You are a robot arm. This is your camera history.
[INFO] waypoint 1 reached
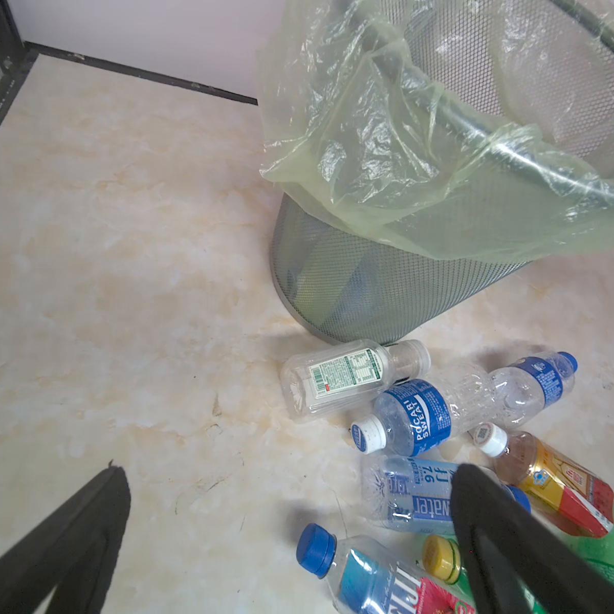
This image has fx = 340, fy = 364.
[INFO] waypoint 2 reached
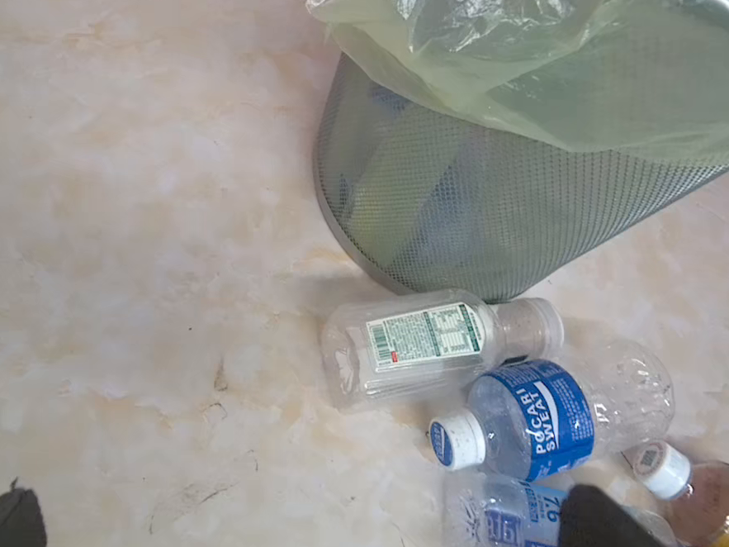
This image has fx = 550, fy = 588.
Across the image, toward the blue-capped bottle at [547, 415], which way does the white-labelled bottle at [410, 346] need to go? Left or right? right
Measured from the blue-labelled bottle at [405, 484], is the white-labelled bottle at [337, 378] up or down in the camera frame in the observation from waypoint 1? up
